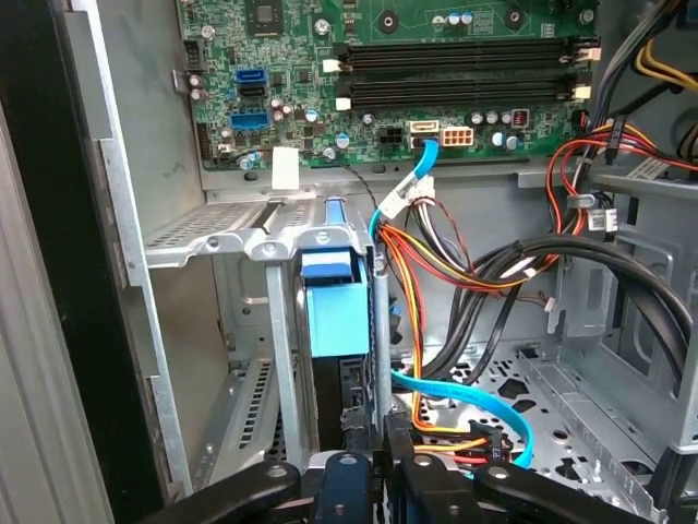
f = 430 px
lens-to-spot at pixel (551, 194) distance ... 0.281 meters
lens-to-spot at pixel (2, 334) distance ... 0.123 meters
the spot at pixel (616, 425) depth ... 0.254 meters
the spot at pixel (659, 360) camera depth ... 0.226 meters
